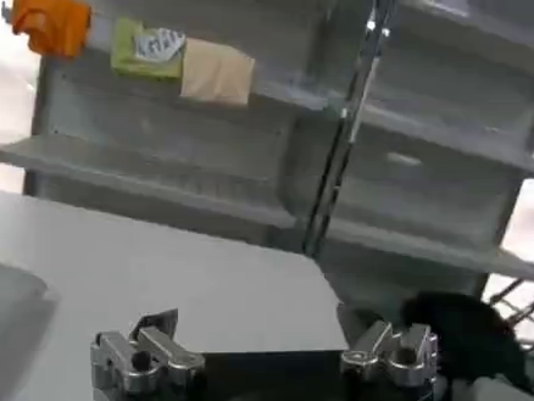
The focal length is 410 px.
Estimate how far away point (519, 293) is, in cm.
176.4
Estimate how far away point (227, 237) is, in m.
1.603
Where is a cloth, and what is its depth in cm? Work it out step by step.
Pixel: (57, 39)
Edge pixels: (12, 22), (87, 30)
Span in the image = √((87 − 12)² + (30 − 22)²) = 75 px
True span ≈ 18.9 cm
Distance from the camera = focal length × true span ÷ span in the image = 410 × 18.9 ÷ 75 = 103.3 cm
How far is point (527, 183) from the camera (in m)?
1.694
